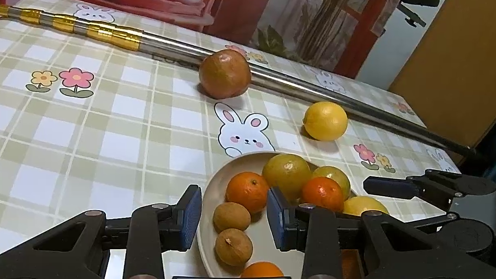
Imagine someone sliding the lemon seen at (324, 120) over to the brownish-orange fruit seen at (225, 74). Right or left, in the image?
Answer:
Left
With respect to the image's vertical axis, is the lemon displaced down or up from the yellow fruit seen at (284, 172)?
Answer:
Up
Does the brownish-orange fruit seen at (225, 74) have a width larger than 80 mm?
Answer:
Nope
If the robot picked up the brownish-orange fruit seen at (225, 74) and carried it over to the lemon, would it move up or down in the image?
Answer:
Down
